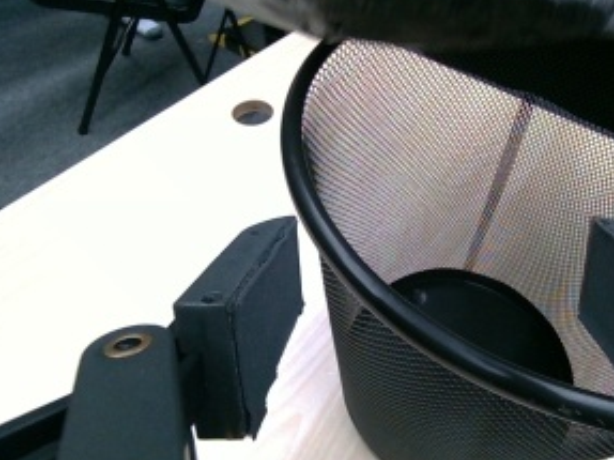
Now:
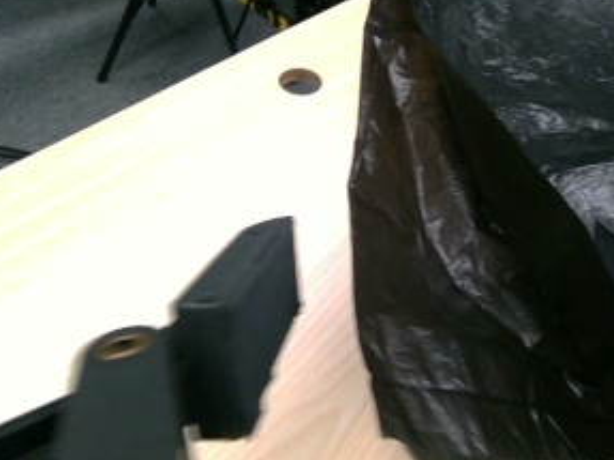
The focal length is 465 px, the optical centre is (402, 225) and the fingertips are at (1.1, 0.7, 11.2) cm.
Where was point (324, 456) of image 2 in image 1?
out of view
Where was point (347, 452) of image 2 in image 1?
[310, 454]
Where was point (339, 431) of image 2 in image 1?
[301, 434]
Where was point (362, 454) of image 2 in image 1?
[324, 455]
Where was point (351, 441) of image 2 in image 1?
[313, 443]
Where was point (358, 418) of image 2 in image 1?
[319, 420]
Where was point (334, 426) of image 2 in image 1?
[297, 430]
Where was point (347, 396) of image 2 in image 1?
[308, 402]
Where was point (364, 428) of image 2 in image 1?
[325, 430]
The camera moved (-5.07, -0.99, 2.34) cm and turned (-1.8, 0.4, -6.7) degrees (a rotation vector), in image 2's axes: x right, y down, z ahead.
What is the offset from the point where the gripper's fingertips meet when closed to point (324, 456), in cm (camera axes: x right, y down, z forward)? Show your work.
Match in image 1: out of view, so can't triangulate
Depth by eye ≈ 32.0 cm
Right of the camera = (x − centre x) × depth / focal length = (324 − 402) × 32.0 / 465 = -5.4 cm
Down from the camera = (y − centre y) × depth / focal length = (456 − 225) × 32.0 / 465 = 15.9 cm
From the fingertips = (right, down, depth) − fingertips = (-5.4, 15.9, 32.0) − (1.1, 0.7, 11.2) = (-6.5, 15.2, 20.8) cm
Between the fingers? no
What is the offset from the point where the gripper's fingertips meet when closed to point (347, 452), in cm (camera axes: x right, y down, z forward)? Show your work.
Match in image 1: (310, 454)
Lens distortion: small
Corrected for the turn = (310, 454) rotated by (1.8, -0.4, 6.7) degrees = (283, 424)
Shift in x = 283 − 347 = -64 px
Pixels from centre = 283 − 402 = -119 px
Depth = (focal length × move right − pixels from centre × move ahead) / shift = (465 × (-5.07) − (-119) × 2.34) / (-64) = (-2357.55 − (-278.46)) / (-64) = -2079.09 / (-64) = 32.5 cm
Right of the camera = (x − centre x) × depth / focal length = (347 − 402) × 32.5 / 465 = -3.8 cm
Down from the camera = (y − centre y) × depth / focal length = (452 − 225) × 32.5 / 465 = 15.9 cm
From the fingertips = (right, down, depth) − fingertips = (-3.8, 15.9, 32.5) − (1.1, 0.7, 11.2) = (-4.9, 15.2, 21.3) cm
Between the fingers? no
